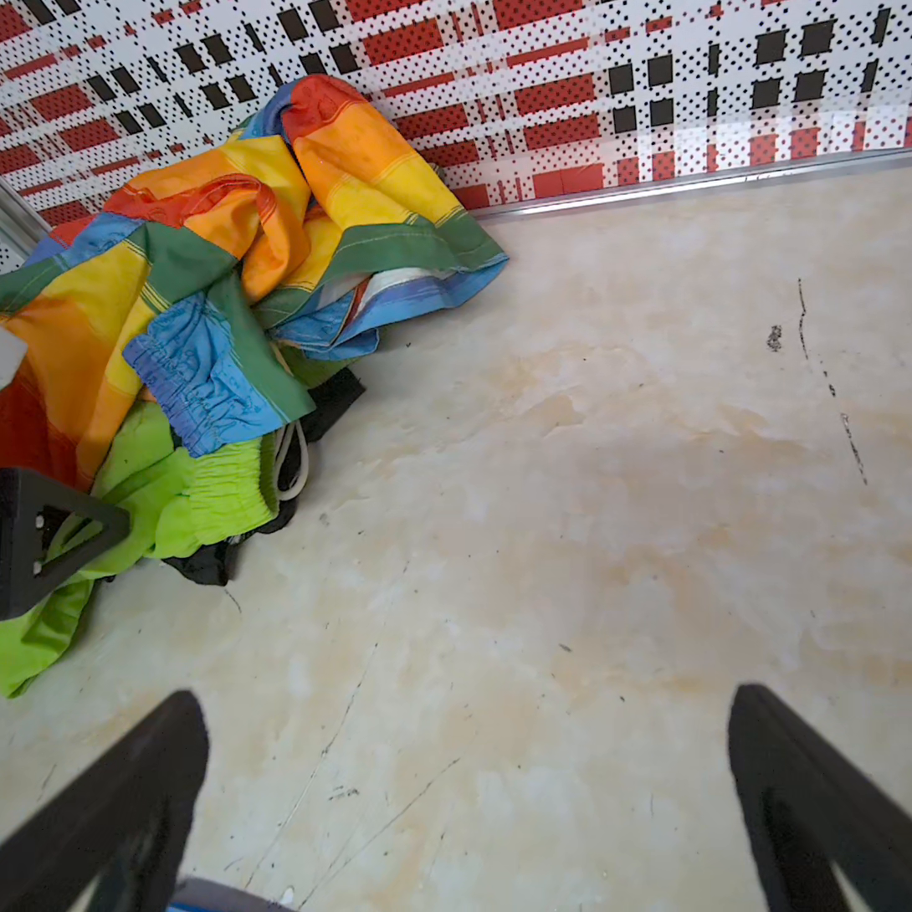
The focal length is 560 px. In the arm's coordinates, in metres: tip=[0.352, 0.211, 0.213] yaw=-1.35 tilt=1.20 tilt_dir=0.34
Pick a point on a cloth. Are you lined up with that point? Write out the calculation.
Cloth: at (339, 397)
Going straight down, the gripper lands at: (605, 845)
Offset right in the image ≈ -0.156 m
Offset up in the image ≈ 0.265 m
Image right, in the arm's axes = (cos(yaw), sin(yaw)) = (cos(-1.35), sin(-1.35)) = (0.219, -0.976)
Image up, in the arm's axes = (-sin(yaw), cos(yaw)) = (0.976, 0.219)
Move = offset right × image right + offset up × image up = -0.156 × (0.219, -0.976) + 0.265 × (0.976, 0.219) = (0.224, 0.210) m
Target = tip + move = (0.352, 0.211) + (0.224, 0.210) = (0.576, 0.421) m
Length of the move = √(0.224² + 0.210²) = 0.307 m
Lined up (within 0.02 m)? 0.307 ≥ 0.02, so no
